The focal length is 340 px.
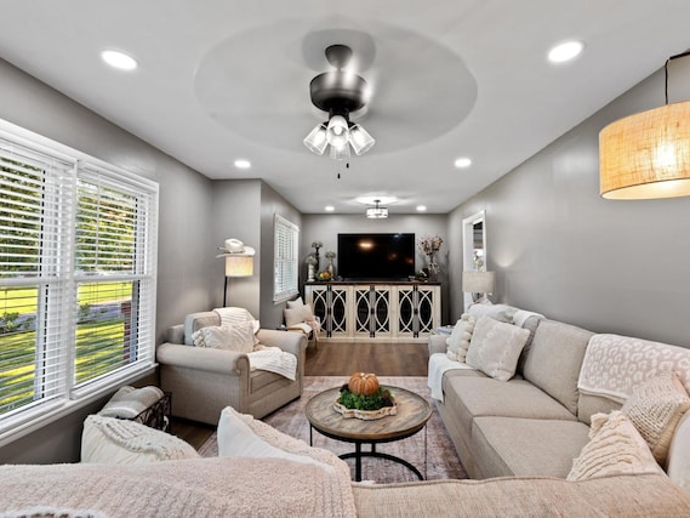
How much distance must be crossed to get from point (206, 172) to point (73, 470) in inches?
146

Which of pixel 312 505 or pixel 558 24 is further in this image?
pixel 558 24

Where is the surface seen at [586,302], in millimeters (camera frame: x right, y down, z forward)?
(1807, 325, 2468)

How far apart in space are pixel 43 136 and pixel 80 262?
0.80m

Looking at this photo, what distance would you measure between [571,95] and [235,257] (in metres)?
3.24

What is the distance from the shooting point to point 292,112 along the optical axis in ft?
7.23

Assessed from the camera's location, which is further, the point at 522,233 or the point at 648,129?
the point at 522,233

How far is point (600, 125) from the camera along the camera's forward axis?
2254 mm

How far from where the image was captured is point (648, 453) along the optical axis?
100 centimetres

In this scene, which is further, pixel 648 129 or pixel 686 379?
pixel 686 379

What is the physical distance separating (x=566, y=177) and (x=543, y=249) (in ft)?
2.23

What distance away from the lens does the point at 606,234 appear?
2.24 m

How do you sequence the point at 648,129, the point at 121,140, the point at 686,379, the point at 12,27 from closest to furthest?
1. the point at 648,129
2. the point at 686,379
3. the point at 12,27
4. the point at 121,140

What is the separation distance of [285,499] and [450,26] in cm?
180

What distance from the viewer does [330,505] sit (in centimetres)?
53

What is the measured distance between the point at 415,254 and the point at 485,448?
203 inches

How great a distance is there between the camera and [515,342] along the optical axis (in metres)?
2.51

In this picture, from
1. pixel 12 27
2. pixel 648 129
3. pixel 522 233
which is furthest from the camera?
pixel 522 233

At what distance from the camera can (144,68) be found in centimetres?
190

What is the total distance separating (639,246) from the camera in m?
1.99

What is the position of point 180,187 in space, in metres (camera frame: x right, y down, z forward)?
(-1.65, -0.72, 3.50)

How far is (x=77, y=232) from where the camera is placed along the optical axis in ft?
7.70

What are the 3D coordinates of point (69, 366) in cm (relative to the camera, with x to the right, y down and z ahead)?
(-172, 68, 223)
